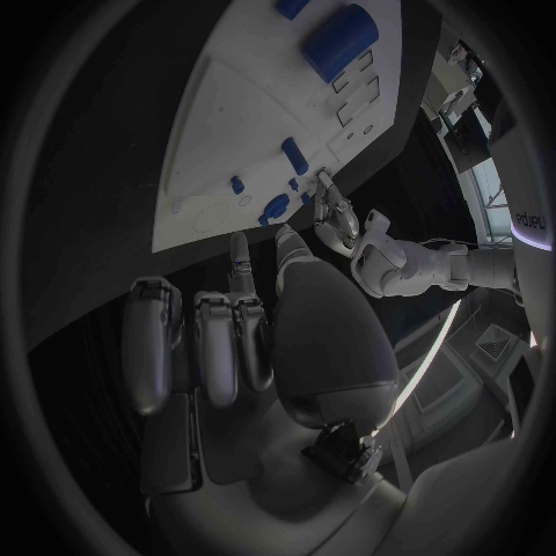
> I want to know how far point (385,131) is from the camera.
26.0 cm
> how far is it point (328,170) to point (194,258)
33.9 cm
> Tell me the distance from the camera to point (150,167).
10.3 cm
> Would you say point (231,192) sits under 30 cm away from the camera?
Yes
> Is point (194,258) more distant from the camera than 40 cm?
No
> Is it point (162,177) or point (260,220) that's closer to the camera?
Point (162,177)
> Can you tell how far point (328,170) is from the camera?
30.2 cm
